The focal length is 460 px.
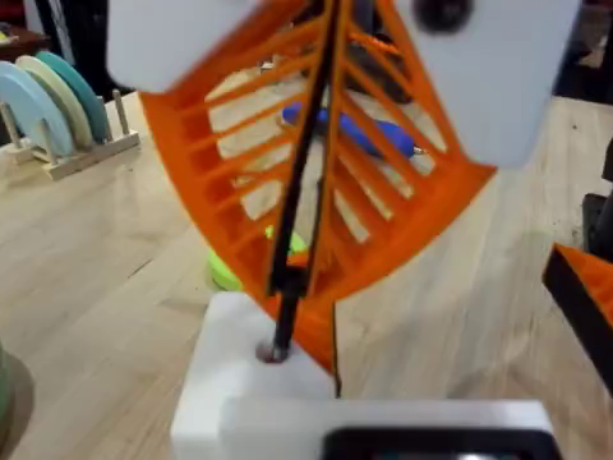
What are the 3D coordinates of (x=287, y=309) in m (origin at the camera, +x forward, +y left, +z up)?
(0.152, 0.006, -0.026)

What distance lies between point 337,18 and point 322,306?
8.5 cm

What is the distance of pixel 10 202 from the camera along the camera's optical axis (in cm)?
51.3

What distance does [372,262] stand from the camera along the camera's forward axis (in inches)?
5.43

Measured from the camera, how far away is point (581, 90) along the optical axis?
159.8 cm

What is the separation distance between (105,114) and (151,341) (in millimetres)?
337

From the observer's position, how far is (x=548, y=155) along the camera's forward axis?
0.64m

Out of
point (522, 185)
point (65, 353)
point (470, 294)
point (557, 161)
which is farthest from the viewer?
point (557, 161)

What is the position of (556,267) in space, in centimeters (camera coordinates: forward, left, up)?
(18.5, -10.2, -1.5)

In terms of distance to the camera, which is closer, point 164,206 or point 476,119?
point 476,119

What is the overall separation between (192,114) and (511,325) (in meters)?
0.34

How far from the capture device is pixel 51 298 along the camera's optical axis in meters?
0.40

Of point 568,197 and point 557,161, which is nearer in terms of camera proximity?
point 568,197

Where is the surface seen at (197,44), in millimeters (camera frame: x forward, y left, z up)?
(112, 26, 44)

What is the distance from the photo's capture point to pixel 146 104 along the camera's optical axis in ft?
0.41

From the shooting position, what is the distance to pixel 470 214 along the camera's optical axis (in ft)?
1.69

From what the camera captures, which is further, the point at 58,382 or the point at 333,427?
the point at 58,382

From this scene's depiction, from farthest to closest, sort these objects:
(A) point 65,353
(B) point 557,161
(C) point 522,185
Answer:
(B) point 557,161, (C) point 522,185, (A) point 65,353

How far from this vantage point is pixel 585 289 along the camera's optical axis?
0.19m

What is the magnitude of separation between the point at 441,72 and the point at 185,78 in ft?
0.20

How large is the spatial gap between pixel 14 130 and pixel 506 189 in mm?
597

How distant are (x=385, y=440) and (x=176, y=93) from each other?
0.10 m

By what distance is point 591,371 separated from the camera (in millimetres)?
342
